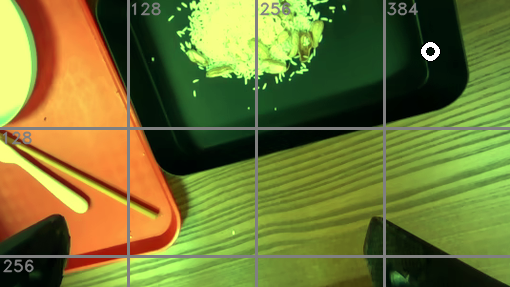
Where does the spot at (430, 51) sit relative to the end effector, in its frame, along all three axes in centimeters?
18.1 cm to the right; 1.4 cm up; 19.0 cm forward
